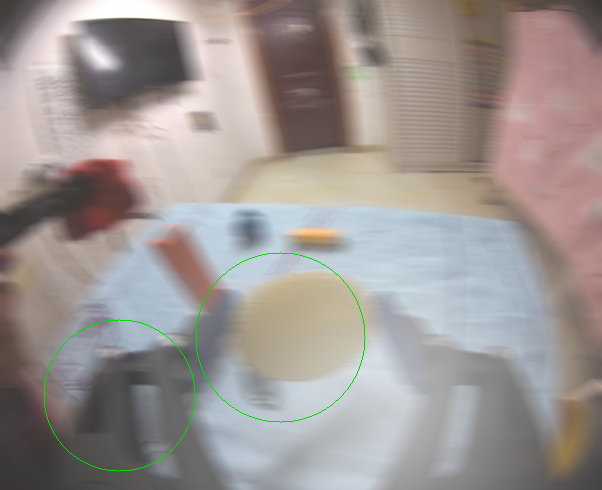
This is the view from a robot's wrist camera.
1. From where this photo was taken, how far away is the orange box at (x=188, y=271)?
approx. 0.16 m
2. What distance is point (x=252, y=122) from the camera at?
approx. 2.33 m
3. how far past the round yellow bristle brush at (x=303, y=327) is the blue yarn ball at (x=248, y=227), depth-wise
approx. 0.16 m
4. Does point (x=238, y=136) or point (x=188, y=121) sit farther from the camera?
point (x=238, y=136)
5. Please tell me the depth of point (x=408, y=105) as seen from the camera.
approx. 1.52 m
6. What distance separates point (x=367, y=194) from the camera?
approx. 1.74 m
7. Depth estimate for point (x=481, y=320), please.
approx. 0.14 m
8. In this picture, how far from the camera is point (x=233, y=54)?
approx. 1.80 m
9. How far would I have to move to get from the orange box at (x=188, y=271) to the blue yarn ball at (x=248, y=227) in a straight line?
approx. 0.11 m
